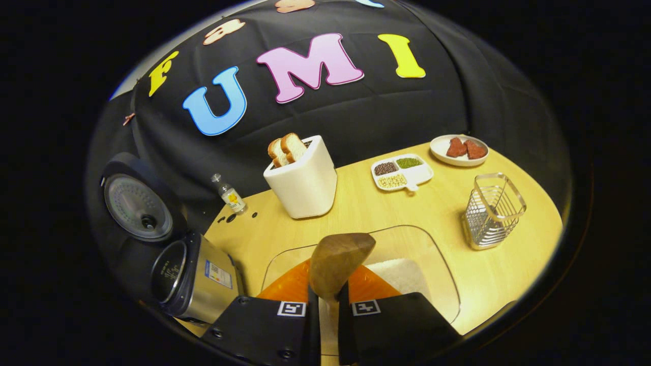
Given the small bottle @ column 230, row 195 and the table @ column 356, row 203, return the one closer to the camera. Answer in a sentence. The closer one is the table.
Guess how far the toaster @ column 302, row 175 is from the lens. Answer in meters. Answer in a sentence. It's about 0.347 meters away.
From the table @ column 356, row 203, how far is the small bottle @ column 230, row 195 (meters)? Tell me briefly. Approximately 0.468 meters.
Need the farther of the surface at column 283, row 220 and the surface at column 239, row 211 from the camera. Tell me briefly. The surface at column 239, row 211, by depth.
